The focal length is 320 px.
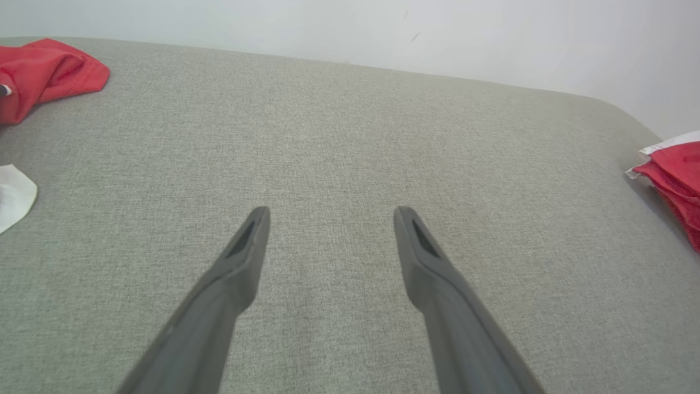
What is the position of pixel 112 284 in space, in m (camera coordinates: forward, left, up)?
(0.166, 0.132, -0.049)

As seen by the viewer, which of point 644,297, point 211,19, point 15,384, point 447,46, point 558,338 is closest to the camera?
point 15,384

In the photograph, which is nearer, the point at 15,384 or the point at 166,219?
the point at 15,384

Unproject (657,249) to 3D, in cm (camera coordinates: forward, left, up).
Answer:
(31.4, -29.9, -5.1)

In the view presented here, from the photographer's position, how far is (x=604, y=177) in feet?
1.20

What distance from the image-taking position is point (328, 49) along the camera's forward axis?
561mm

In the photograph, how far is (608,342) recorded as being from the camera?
0.23 metres

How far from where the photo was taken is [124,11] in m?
0.44

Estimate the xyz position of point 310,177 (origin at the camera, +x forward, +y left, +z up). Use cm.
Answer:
(24.5, 3.1, 1.5)

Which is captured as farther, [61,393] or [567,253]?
[567,253]

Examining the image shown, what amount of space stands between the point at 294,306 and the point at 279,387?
41mm

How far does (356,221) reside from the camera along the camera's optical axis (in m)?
0.23

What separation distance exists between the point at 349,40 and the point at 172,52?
32.2 centimetres

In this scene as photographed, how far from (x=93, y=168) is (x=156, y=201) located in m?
0.06

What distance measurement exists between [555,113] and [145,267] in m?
0.54

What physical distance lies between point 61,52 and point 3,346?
23.1 cm

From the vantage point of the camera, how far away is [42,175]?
0.632ft

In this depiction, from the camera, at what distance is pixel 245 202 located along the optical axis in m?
0.22

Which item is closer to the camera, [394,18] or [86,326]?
[86,326]

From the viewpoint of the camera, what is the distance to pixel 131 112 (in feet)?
0.81

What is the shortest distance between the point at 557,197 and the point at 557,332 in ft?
0.46

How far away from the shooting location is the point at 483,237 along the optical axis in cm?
25.3

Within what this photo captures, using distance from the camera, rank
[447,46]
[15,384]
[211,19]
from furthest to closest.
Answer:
[447,46]
[211,19]
[15,384]
